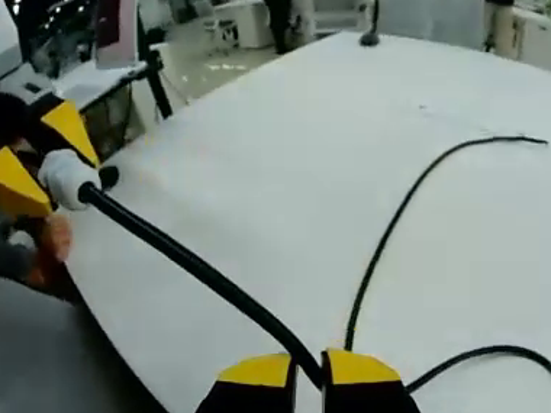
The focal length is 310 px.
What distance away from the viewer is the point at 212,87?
3046 millimetres

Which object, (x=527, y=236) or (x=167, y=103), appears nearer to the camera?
(x=527, y=236)

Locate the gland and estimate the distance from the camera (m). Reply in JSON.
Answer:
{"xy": [70, 181], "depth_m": 0.102}

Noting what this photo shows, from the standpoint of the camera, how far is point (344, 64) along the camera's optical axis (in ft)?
2.520

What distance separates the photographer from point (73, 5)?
3.845 m

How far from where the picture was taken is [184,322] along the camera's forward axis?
0.933 ft

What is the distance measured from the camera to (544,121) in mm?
426

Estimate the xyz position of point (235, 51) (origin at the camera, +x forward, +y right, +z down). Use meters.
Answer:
(4.031, -0.611, -2.248)

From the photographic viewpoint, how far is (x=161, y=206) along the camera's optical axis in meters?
0.431

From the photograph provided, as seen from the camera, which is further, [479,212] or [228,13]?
[228,13]

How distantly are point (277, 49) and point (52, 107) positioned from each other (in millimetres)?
3888

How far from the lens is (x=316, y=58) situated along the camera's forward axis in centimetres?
83.7

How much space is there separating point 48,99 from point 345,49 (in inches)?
36.99

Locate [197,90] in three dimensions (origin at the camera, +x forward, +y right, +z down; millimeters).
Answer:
(3073, -852, -1244)

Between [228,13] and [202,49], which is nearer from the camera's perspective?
[228,13]

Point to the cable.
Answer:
[184, 264]

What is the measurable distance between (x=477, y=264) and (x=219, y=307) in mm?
267

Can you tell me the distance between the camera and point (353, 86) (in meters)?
0.637

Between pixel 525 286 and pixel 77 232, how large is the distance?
24.11 inches
